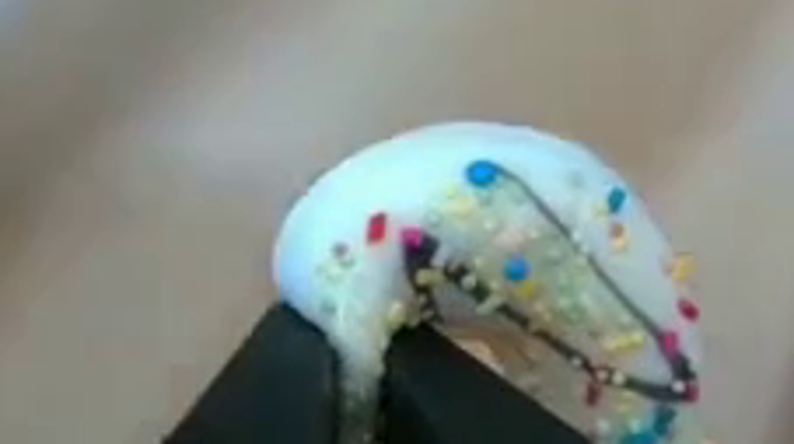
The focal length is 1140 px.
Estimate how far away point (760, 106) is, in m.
0.204
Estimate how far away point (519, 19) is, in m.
0.188
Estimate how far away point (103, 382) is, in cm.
16.4
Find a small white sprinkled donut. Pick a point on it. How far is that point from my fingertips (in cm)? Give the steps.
Where the fingertips would meet: at (366, 360), depth ≈ 11.0 cm
Small white sprinkled donut: at (473, 228), depth ≈ 10.4 cm
Ahead = object depth - fingertip depth = 10.4 - 11.0 = -0.6 cm
Right of the fingertips ≈ 0.9 cm
Down from the fingertips ≈ -1.3 cm
Straight-line distance = √(ahead² + right² + down²) = √((-0.6)² + 0.9² + (-1.3)²) = 1.7 cm
